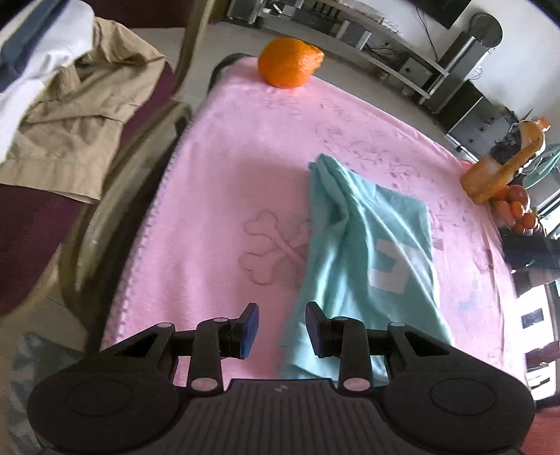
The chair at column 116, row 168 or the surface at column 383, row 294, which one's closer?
The chair at column 116, row 168

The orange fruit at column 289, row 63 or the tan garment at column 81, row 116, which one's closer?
The tan garment

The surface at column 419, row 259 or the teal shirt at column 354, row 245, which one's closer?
The teal shirt at column 354, row 245

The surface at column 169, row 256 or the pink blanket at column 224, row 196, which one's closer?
The surface at column 169, row 256

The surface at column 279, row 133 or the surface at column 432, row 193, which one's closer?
The surface at column 279, row 133

